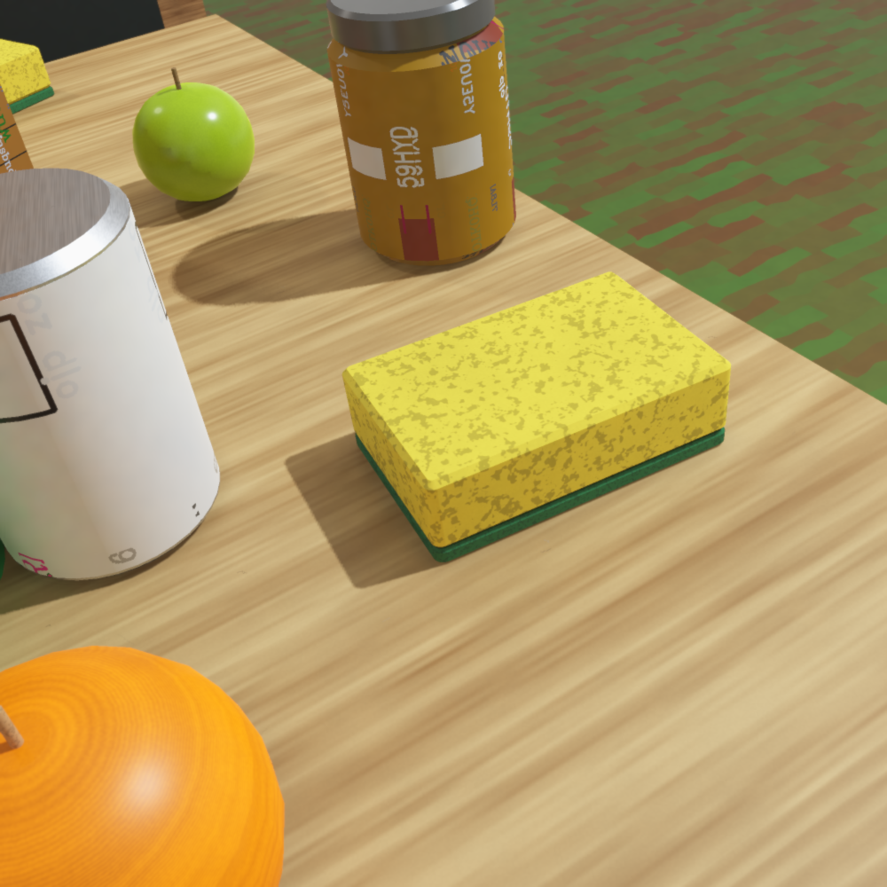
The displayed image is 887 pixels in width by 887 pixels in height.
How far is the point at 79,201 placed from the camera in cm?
28.2

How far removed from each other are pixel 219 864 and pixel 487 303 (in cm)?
27.8

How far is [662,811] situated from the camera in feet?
0.80

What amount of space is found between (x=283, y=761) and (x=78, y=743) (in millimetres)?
87

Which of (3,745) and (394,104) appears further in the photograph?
(394,104)

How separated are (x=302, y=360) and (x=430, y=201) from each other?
0.09 meters

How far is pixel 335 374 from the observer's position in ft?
1.30

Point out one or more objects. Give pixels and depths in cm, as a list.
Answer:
- can [90,387]: 27.9 cm

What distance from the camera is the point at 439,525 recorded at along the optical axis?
11.86 inches

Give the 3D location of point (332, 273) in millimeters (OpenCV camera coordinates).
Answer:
(-50, -77, 455)

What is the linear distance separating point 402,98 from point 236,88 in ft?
0.95

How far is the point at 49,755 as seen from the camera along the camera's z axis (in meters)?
0.18

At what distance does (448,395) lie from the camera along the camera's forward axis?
322 millimetres

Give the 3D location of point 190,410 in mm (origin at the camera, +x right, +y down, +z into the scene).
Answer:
(-80, -11, 321)

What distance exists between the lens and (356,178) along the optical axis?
1.432 feet

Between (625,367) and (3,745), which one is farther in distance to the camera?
(625,367)

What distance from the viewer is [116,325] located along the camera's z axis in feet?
0.91

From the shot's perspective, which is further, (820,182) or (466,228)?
(820,182)
